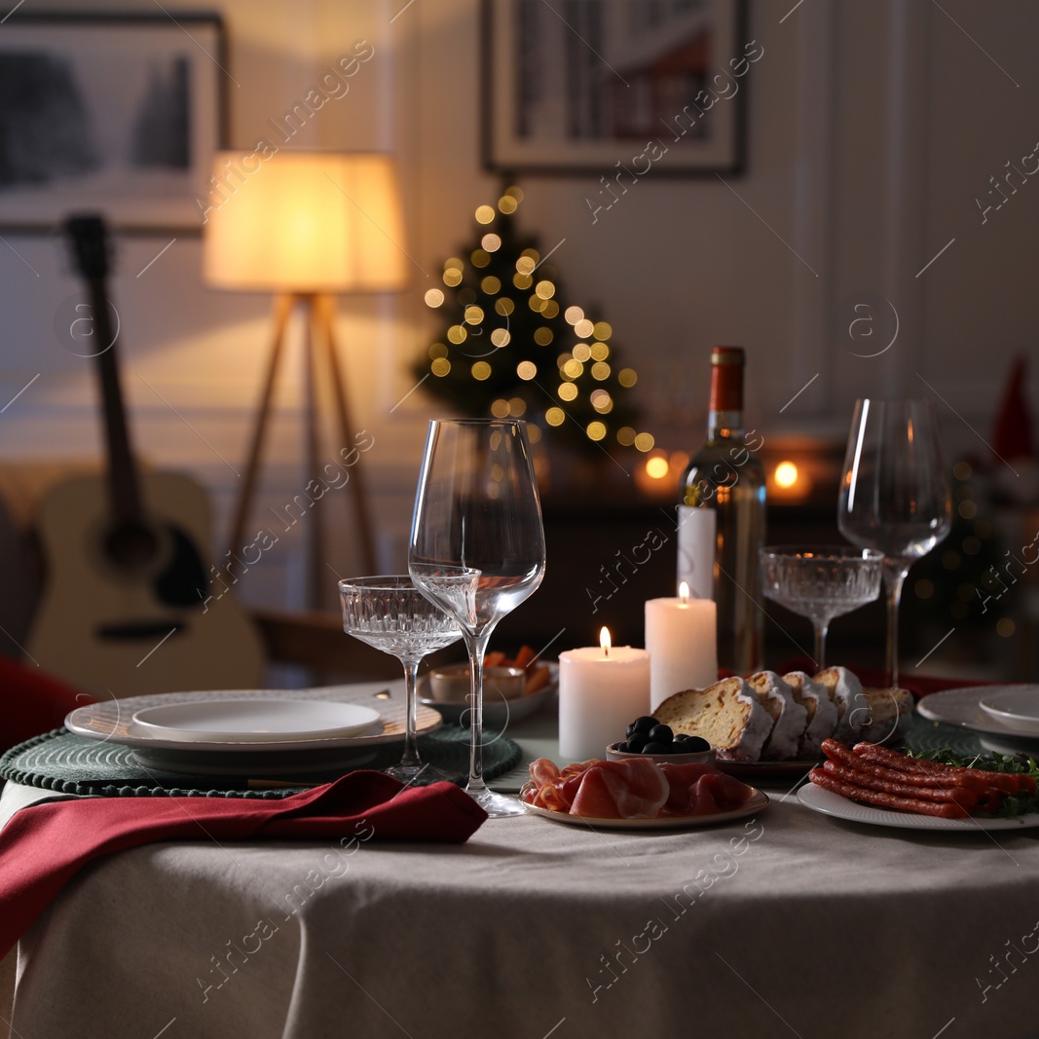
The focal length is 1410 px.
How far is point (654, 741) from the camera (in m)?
1.217
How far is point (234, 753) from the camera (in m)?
1.310
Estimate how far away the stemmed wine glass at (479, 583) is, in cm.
118.8
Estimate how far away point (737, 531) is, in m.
1.514
